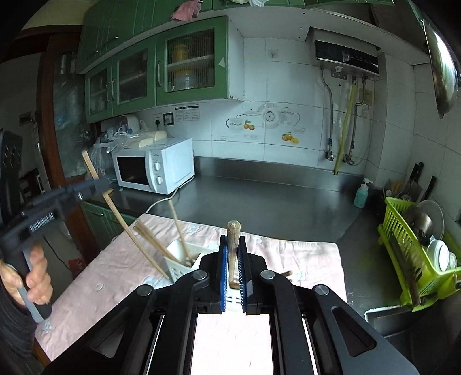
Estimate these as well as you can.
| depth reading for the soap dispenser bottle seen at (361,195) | 76 centimeters. |
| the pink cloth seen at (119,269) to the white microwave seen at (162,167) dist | 53 centimeters. |
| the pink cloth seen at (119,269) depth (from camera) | 45 centimeters. |
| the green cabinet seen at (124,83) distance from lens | 72 centimeters. |
